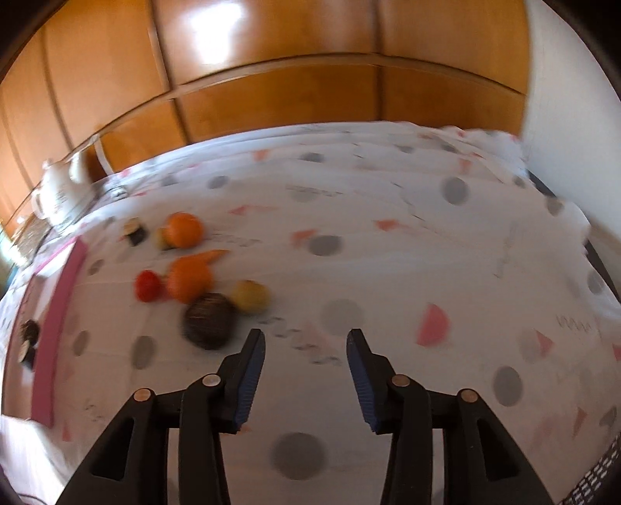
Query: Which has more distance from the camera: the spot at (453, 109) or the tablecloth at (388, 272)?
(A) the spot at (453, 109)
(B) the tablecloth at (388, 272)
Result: (A)
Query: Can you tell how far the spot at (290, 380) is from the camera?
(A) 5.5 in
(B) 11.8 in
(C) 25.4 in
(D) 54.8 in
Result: (A)
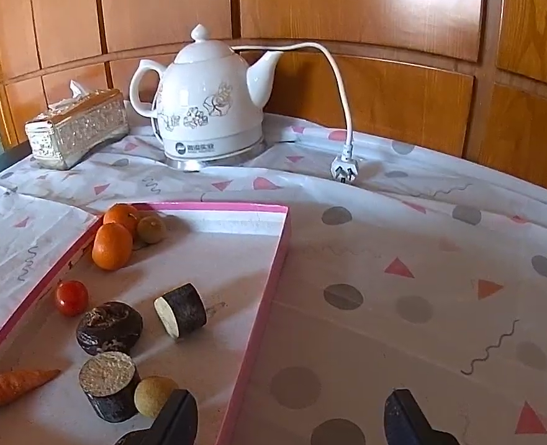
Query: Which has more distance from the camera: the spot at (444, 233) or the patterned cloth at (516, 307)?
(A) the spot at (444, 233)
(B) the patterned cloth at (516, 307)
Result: (A)
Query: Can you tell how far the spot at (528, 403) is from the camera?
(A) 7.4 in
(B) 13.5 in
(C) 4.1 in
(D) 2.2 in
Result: (A)
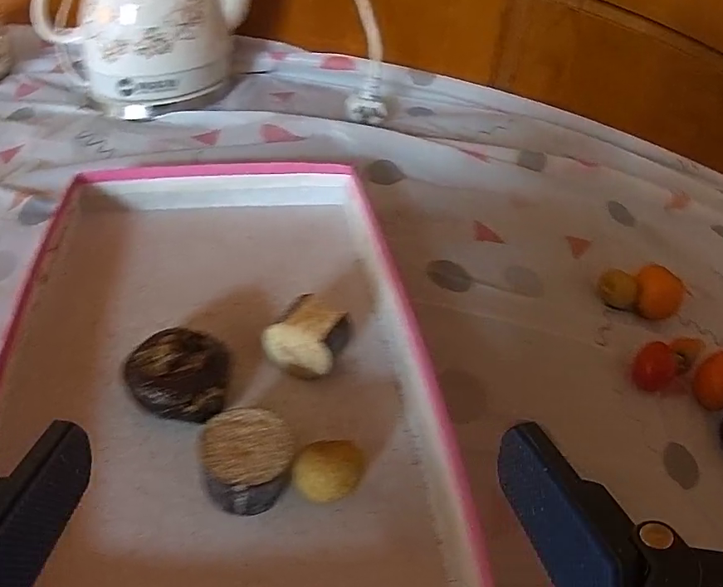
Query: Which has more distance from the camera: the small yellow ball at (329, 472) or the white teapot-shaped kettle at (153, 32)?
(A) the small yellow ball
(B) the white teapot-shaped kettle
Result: (B)
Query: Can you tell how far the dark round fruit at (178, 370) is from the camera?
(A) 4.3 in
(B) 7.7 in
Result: (B)
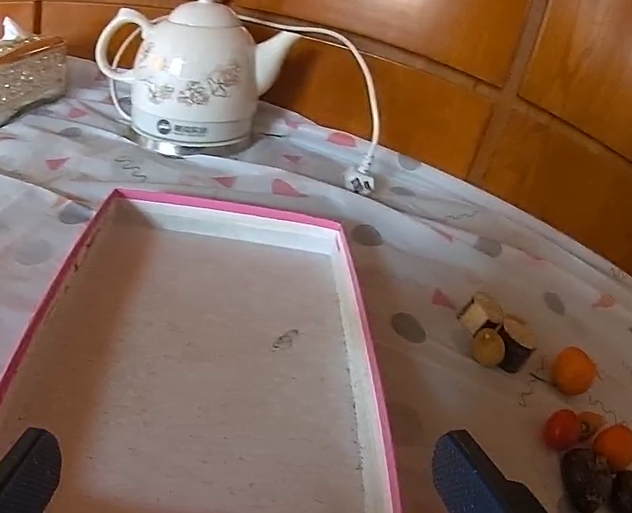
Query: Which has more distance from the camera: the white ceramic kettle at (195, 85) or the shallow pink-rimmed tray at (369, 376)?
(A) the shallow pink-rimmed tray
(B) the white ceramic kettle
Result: (B)
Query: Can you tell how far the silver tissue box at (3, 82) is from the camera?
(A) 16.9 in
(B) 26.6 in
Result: (A)
